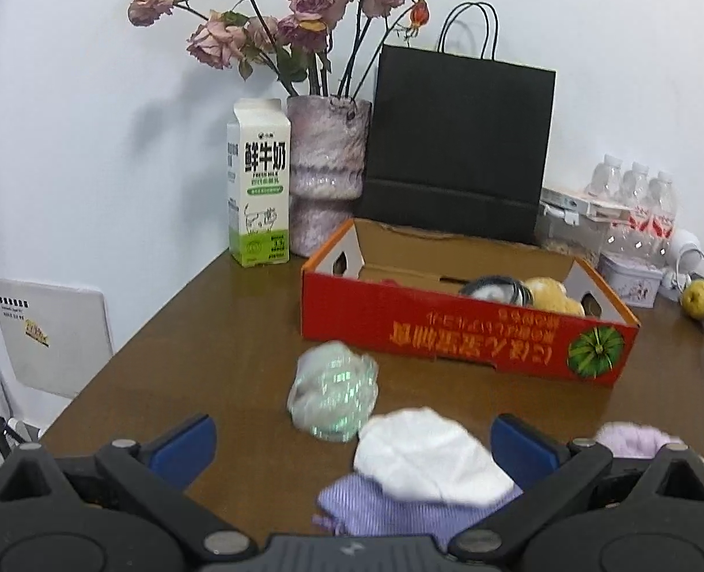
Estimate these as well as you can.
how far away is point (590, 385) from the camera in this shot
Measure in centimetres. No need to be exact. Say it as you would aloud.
Thirty-seven centimetres
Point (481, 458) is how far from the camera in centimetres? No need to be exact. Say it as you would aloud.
Twenty-four centimetres
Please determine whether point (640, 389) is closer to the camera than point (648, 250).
Yes
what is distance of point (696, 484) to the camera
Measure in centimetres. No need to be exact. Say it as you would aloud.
Six centimetres
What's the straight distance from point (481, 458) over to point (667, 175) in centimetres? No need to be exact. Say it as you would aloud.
Sixty-nine centimetres
